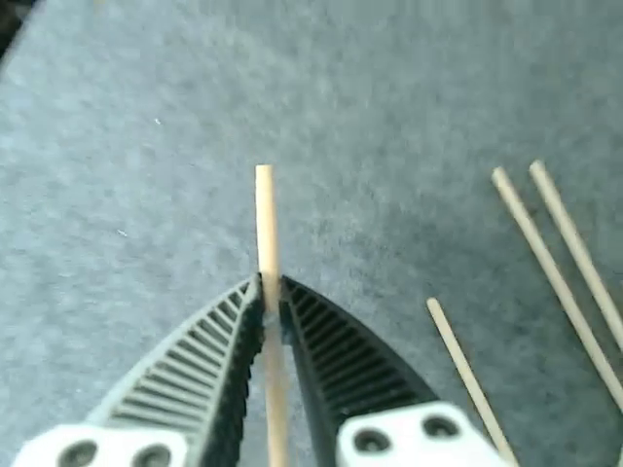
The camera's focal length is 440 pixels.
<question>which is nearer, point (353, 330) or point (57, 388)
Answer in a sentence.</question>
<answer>I'd say point (353, 330).</answer>
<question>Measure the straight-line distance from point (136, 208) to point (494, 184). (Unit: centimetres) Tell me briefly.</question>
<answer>Estimated: 19.9 centimetres.</answer>
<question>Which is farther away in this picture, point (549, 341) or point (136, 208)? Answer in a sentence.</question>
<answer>That would be point (136, 208).</answer>
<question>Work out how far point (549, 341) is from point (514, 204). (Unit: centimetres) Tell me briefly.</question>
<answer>Just about 6.9 centimetres.</answer>
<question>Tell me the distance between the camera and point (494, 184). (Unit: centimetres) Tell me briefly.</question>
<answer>Roughly 23.0 centimetres.</answer>
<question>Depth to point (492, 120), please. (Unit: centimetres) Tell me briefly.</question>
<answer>Somewhere near 23.5 centimetres.</answer>
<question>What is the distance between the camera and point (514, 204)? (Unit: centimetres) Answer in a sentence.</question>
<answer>I'd say 22.5 centimetres.</answer>
